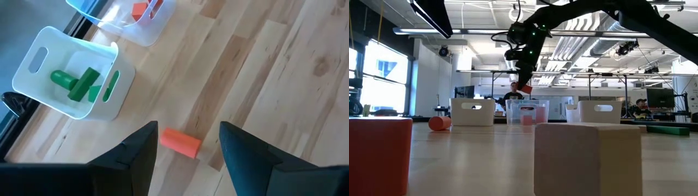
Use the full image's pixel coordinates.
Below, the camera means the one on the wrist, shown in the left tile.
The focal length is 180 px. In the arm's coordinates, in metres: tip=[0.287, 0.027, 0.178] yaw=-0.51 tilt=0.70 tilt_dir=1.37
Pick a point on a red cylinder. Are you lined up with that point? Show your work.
Red cylinder: pixel (180, 142)
Going straight down, the gripper lands at: (212, 145)
Gap right in the picture ≈ -0.046 m
Gap up in the picture ≈ 0.004 m
Picture right, in the arm's axes = (cos(yaw), sin(yaw)) = (cos(-0.51), sin(-0.51)) = (0.873, -0.488)
Picture up, in the arm's axes = (-sin(yaw), cos(yaw)) = (0.488, 0.873)
Move = gap right · picture right + gap up · picture up = -0.046 · (0.873, -0.488) + 0.004 · (0.488, 0.873) = (-0.038, 0.026) m
Goal = tip + move = (0.287, 0.027) + (-0.038, 0.026) = (0.249, 0.053) m
Distance to move = √((-0.038)² + 0.026²) = 0.046 m
Lined up (within 0.02 m)? 0.046 ≥ 0.02, so no
